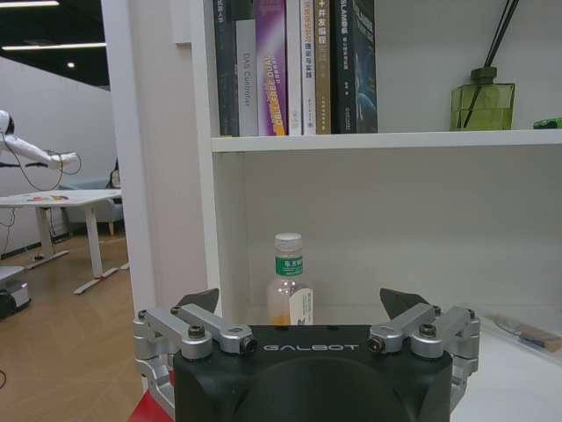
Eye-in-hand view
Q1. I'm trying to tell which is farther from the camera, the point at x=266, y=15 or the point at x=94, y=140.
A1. point at x=94, y=140

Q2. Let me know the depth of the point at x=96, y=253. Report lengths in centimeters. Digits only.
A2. 296

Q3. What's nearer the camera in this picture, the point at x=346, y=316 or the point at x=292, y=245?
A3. point at x=292, y=245

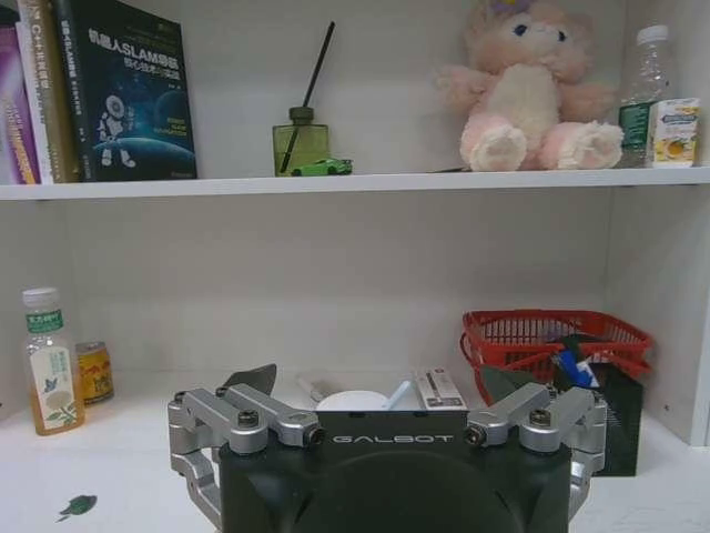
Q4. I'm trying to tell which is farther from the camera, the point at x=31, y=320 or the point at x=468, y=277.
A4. point at x=468, y=277

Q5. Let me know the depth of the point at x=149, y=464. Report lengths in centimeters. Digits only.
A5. 52

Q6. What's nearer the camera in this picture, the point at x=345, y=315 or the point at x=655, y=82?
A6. point at x=655, y=82

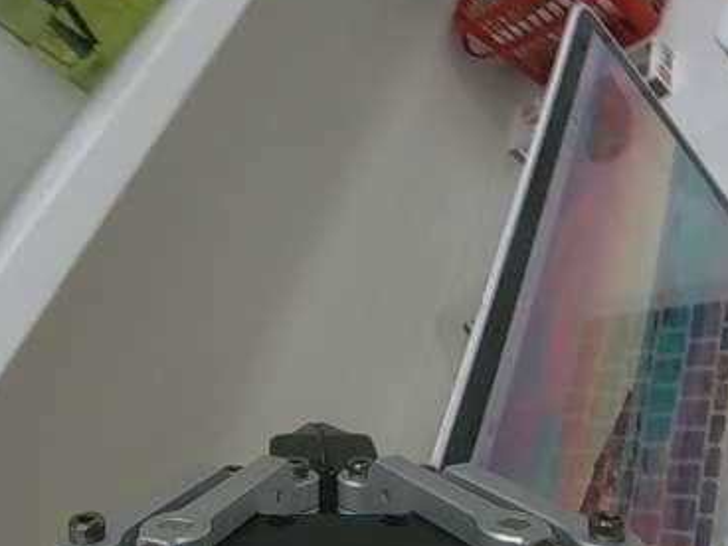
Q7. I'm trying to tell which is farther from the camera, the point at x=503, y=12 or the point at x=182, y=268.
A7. point at x=503, y=12

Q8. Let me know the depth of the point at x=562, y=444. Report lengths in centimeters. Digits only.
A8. 28

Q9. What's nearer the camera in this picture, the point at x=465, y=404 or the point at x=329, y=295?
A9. point at x=465, y=404

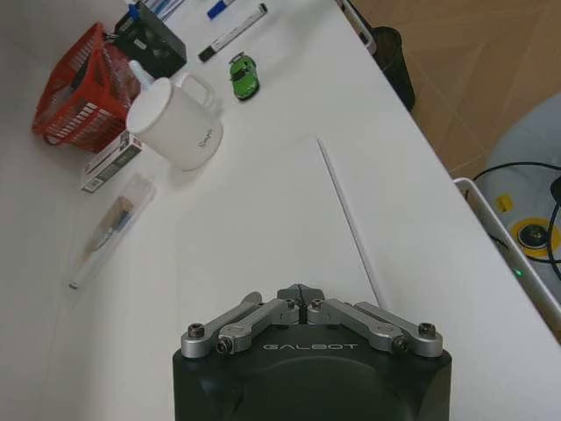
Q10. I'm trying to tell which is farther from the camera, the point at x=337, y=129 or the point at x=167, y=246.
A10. point at x=167, y=246

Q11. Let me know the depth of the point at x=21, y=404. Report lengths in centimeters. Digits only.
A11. 45

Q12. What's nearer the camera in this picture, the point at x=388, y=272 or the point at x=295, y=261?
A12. point at x=388, y=272

